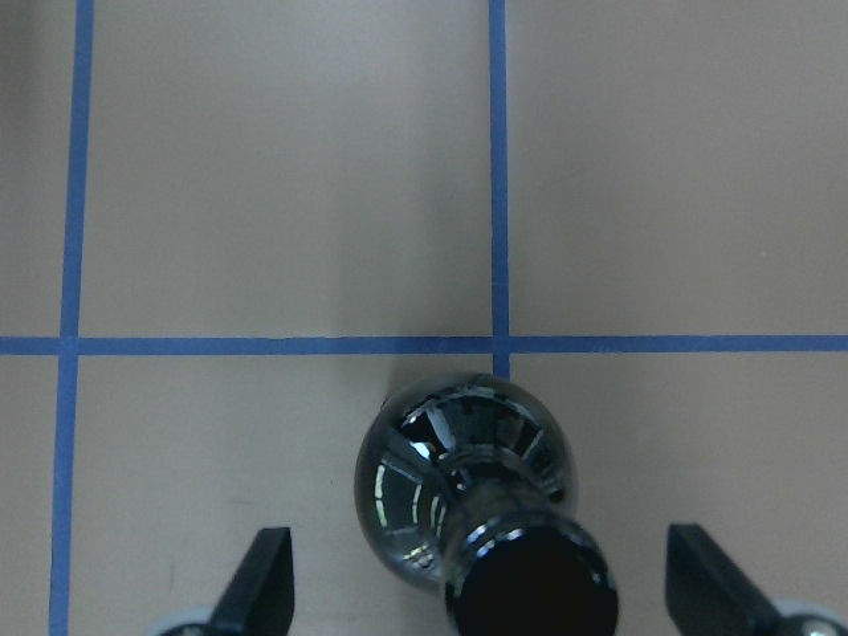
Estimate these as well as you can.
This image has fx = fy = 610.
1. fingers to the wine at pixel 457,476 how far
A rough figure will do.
2 cm.
